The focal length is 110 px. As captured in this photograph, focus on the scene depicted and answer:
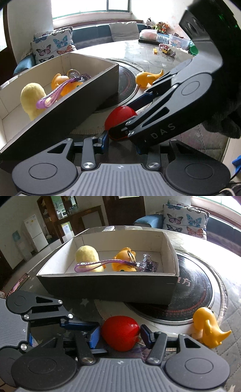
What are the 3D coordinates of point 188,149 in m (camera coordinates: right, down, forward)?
(0.055, 0.035, 0.074)

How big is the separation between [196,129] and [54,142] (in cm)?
25.8

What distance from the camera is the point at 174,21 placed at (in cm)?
158.7

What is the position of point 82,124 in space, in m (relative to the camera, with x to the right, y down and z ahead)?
(-0.070, 0.033, 0.193)

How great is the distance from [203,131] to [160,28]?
2.513 m

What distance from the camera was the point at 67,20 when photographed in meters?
1.633

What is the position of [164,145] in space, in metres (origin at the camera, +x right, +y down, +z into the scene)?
(0.039, 0.036, 0.093)

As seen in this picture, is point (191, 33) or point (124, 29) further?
point (124, 29)

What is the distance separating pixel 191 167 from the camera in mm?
50

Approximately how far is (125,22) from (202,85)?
227.4 cm

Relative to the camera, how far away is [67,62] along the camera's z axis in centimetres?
29.8

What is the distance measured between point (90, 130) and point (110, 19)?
2.923 m

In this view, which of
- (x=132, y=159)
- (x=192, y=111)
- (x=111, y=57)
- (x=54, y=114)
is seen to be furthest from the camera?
(x=111, y=57)

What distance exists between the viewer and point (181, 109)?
66mm

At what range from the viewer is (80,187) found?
40 mm

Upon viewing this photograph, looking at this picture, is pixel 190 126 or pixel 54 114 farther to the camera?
pixel 54 114

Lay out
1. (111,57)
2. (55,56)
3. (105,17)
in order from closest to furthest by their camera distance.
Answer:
(111,57)
(55,56)
(105,17)

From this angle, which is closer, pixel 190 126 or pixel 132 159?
pixel 190 126

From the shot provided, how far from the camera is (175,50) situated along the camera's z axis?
0.564 m

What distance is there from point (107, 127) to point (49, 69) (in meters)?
0.240

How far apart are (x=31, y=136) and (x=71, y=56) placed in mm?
264

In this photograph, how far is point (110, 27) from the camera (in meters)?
1.649

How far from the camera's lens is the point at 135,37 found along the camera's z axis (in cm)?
185.5
